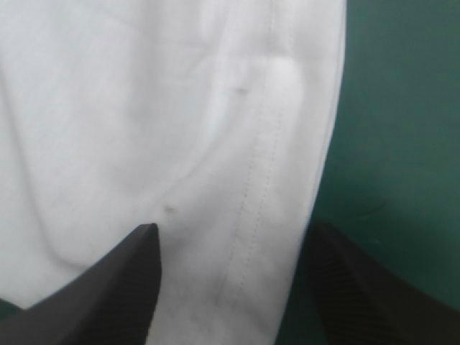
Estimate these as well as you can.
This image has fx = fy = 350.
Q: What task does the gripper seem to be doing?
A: Handling a piece of cloth, perhaps folding it
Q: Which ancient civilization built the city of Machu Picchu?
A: The Inca
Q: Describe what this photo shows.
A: A piece of white fabric with a stitched seam or hem lies across a dark green surface. Two dark, blurry gripper fingers reach in from the bottom of the view, close to the cloth. The picture is a soft-focused close-up.
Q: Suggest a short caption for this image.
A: Gripper reaching for white cloth
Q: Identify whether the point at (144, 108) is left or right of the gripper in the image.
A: left
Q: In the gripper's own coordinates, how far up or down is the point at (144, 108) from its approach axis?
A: up 44 mm
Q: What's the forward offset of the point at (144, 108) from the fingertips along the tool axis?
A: roughly 23 mm
